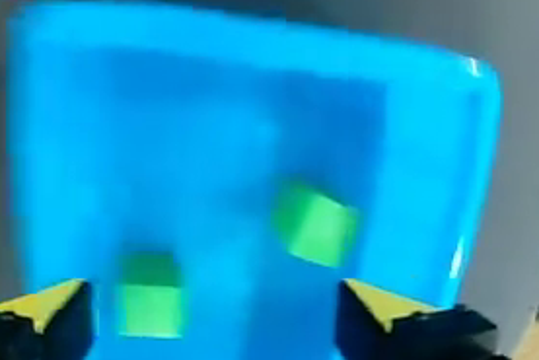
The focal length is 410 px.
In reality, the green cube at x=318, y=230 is 4.2 cm wide.
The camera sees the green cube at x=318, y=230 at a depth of 18.3 cm.
